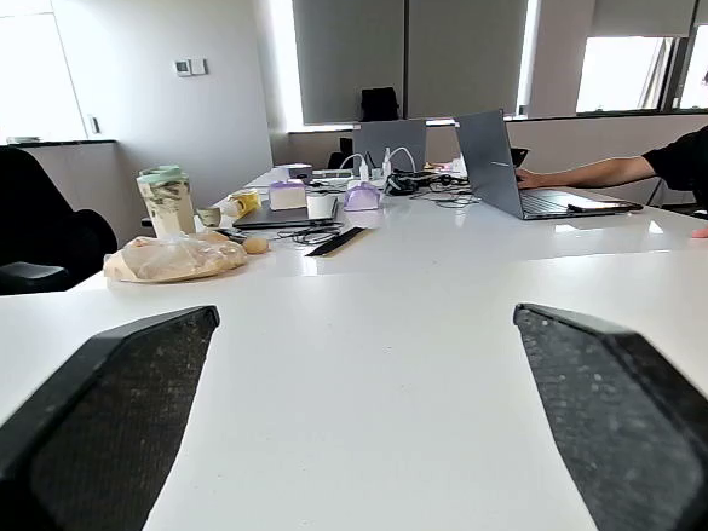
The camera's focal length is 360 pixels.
1. the point at (x=321, y=304) or the point at (x=420, y=431) nearer to camera
The point at (x=420, y=431)
2. I want to know how far the point at (x=475, y=469) is from the camera. Answer in cm.
Roughly 23.1 centimetres
3. Taking the point at (x=144, y=445) as the closer one, how much farther is the point at (x=519, y=507) (cm)?
Roughly 14.1 centimetres
4. How far away does the point at (x=379, y=284) sit from the point where this was shot (cm)?
Roughly 51.6 centimetres
5. Tell me the distance from the viewpoint to the point at (x=136, y=332). Answer in cm.
Roughly 6.8 centimetres
6. Find the distance between the point at (x=379, y=284) and the point at (x=321, y=304). Answer in cm.
Roughly 9.4 centimetres
7. Measure the point at (x=144, y=445) to the point at (x=475, y=469), straight line. Answer in cm.
Roughly 22.7 centimetres
